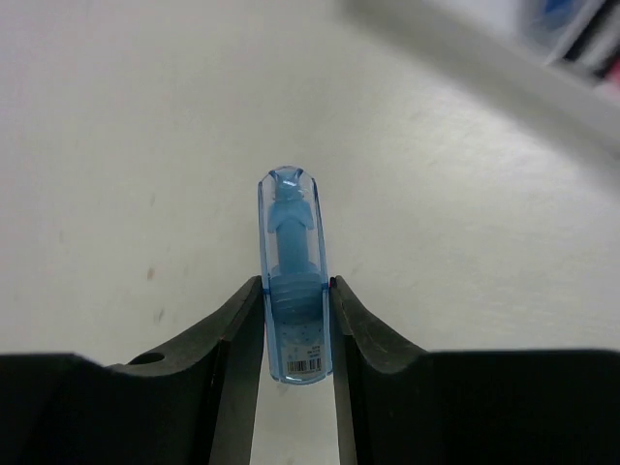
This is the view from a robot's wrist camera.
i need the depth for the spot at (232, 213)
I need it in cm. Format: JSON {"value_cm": 23}
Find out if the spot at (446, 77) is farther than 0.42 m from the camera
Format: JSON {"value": false}
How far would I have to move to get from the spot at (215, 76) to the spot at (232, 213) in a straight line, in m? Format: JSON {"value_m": 0.08}
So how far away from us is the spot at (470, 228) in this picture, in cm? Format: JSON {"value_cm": 20}
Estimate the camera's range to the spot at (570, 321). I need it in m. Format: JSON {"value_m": 0.20}
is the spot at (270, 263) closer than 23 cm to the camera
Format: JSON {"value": true}
